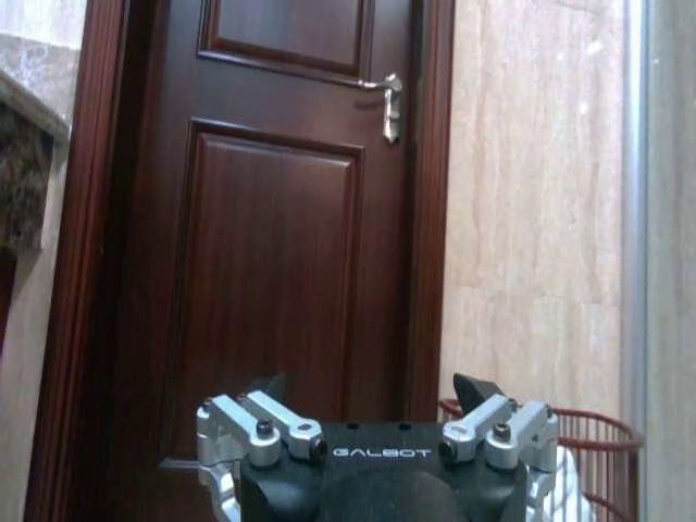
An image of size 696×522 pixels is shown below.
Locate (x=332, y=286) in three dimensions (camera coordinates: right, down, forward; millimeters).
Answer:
(-58, 40, 874)

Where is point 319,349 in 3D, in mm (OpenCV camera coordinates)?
(-88, 154, 861)

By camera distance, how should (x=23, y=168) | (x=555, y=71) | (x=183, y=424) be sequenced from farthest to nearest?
1. (x=555, y=71)
2. (x=183, y=424)
3. (x=23, y=168)

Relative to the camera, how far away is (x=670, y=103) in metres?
0.934

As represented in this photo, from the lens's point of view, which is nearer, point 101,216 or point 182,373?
point 101,216

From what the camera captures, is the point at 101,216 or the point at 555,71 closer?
the point at 101,216

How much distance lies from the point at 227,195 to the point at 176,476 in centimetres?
50.3

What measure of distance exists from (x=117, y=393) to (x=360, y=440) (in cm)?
86.4

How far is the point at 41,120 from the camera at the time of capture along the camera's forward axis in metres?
0.685

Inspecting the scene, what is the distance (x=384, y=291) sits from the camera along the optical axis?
0.890m

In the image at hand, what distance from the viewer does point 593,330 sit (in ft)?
2.803

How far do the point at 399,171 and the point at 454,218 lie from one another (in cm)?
17.5

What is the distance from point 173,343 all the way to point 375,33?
765 mm

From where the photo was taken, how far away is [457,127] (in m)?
0.848

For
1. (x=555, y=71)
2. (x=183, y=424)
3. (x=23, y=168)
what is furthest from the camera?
(x=555, y=71)

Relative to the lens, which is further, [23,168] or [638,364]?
[638,364]

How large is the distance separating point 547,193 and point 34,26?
119.2cm

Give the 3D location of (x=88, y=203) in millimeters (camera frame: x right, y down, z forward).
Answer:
(-544, -93, 714)

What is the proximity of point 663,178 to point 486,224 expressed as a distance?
494 millimetres

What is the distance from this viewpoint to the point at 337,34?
0.914 metres

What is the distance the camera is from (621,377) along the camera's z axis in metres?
0.850

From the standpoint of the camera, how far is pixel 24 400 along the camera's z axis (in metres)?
0.695

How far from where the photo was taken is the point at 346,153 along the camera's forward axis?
0.899m
